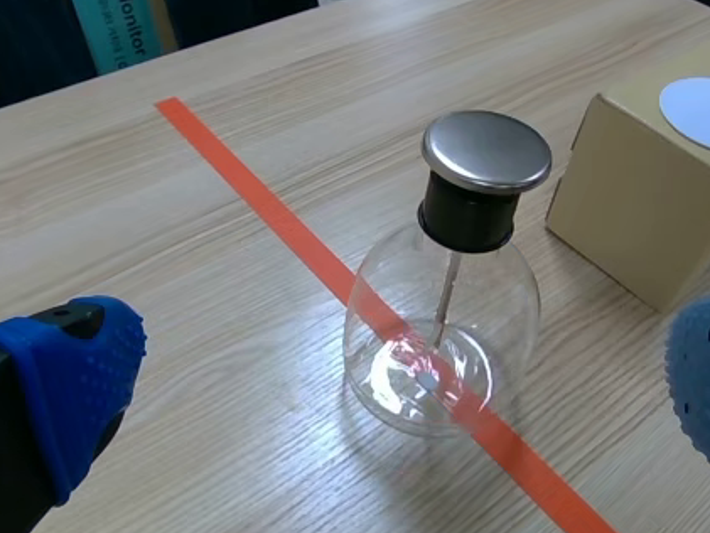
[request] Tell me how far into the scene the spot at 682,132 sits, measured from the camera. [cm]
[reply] I'd say 34.9 cm.
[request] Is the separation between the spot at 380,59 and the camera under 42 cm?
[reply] No
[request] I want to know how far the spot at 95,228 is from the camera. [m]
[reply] Close to 0.429 m.
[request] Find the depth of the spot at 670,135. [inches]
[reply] 13.8 in, roughly.
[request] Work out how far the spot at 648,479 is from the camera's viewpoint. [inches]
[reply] It's about 12.8 in away.
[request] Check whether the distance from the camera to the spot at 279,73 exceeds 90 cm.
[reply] No
